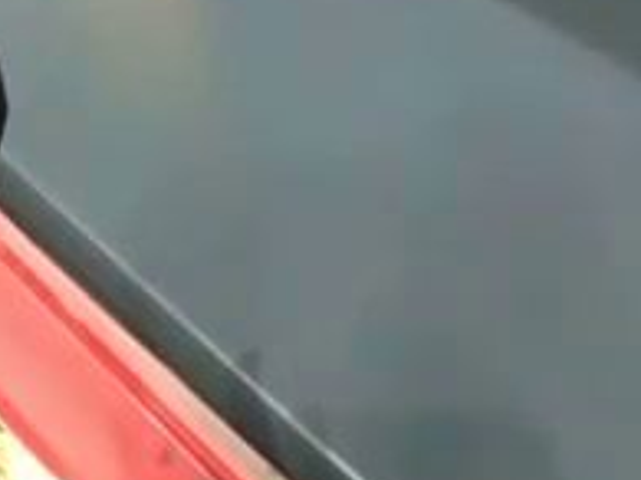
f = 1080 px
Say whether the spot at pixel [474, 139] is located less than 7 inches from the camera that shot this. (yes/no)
No.

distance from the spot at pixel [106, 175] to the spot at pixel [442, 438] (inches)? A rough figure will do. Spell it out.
Four inches.

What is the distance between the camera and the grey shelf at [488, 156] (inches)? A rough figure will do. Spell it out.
Ten inches.

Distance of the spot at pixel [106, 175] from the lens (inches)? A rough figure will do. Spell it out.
Ten inches.

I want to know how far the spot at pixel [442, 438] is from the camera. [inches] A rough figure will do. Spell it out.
Nine inches.

